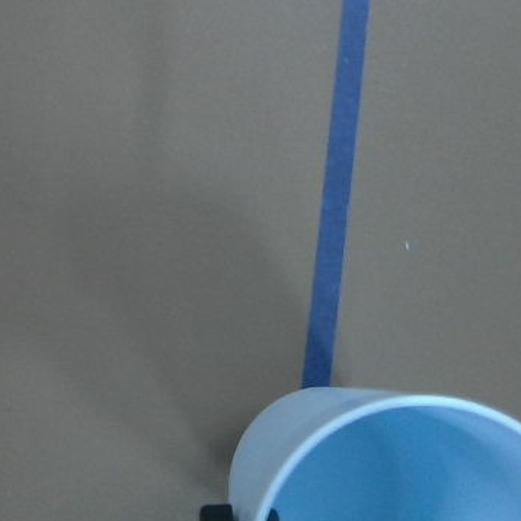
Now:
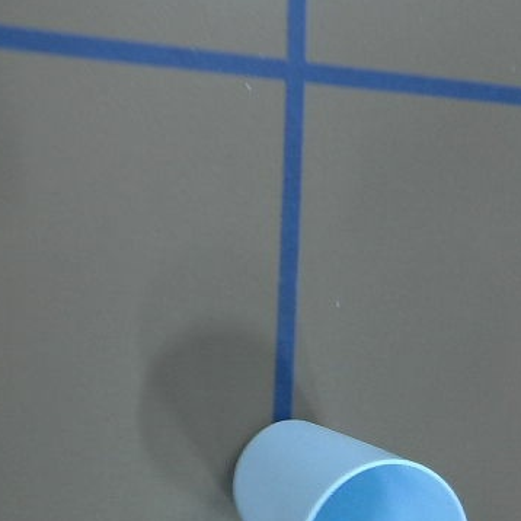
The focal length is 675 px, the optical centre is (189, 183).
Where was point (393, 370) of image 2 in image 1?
[430, 307]
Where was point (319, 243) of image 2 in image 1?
[318, 90]
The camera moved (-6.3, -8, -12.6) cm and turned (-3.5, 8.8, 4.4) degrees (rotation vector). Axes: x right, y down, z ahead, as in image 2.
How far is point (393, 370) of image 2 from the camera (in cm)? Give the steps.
In image 1: (430, 307)
Lens distortion: small
Without the rotation = (430, 307) rotated by (3.5, -8.8, -4.4) degrees = (324, 247)
Parallax in y = 247 - 370 = -123 px
Pixels from centre = 247 - 183 = 64 px
Depth = (focal length * move down - pixels from centre * move ahead) / parallax = (675 * (-8) - 64 * (-12.6)) / (-123) = (-5400 - (-806.4)) / (-123) = -4593.6 / (-123) = 37.3 cm
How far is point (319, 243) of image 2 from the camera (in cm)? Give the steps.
In image 1: (318, 90)
Lens distortion: small
Without the rotation = (318, 90) rotated by (3.5, -8.8, -4.4) degrees = (205, 44)
Parallax in y = 44 - 243 = -199 px
Pixels from centre = 44 - 183 = -139 px
Depth = (focal length * move down - pixels from centre * move ahead) / parallax = (675 * (-8) - (-139) * (-12.6)) / (-199) = (-5400 - 1751.4) / (-199) = -7151.4 / (-199) = 35.9 cm
